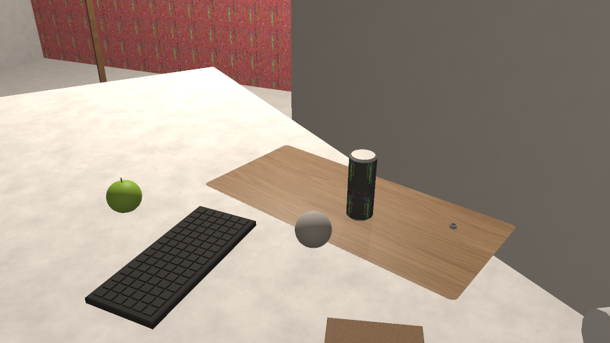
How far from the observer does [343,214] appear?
1.03 metres

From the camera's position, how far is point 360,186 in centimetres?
96.7

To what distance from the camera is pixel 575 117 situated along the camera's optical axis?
1.09m

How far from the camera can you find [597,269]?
1.12m

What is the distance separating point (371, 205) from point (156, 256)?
40.8 centimetres

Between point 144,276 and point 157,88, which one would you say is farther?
point 157,88

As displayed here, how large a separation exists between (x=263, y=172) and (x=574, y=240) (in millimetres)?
722

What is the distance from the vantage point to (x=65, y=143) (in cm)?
132.6

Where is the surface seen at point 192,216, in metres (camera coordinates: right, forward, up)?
(-0.217, 0.987, -0.087)

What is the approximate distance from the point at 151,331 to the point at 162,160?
1.868ft

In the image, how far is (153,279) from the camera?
0.82 m

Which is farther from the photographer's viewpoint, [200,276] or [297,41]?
[297,41]

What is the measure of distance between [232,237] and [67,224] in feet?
1.09

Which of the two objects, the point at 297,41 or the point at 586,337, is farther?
the point at 297,41

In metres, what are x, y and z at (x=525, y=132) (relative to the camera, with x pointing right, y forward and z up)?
(0.518, 1.203, 0.092)

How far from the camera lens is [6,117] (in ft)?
4.87

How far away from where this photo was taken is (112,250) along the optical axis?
0.92 meters

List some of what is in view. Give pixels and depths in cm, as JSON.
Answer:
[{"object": "can", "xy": [361, 184], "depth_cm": 96.5}, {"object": "ball", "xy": [313, 229], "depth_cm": 88.7}, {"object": "keyboard", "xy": [171, 267], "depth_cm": 84.8}]
